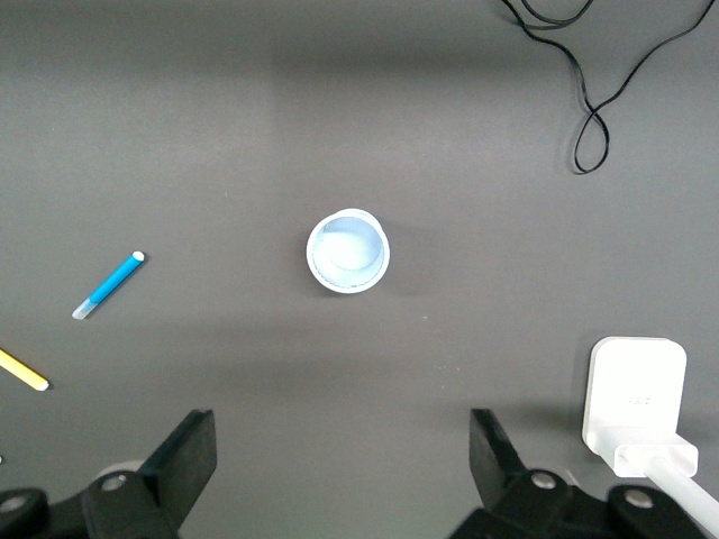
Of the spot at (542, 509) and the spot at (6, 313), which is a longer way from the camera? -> the spot at (6, 313)
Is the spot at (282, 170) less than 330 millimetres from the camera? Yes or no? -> no
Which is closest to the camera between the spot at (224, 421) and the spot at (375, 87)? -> the spot at (375, 87)
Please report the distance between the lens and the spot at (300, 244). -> 579 millimetres
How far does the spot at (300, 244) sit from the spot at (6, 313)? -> 437 millimetres
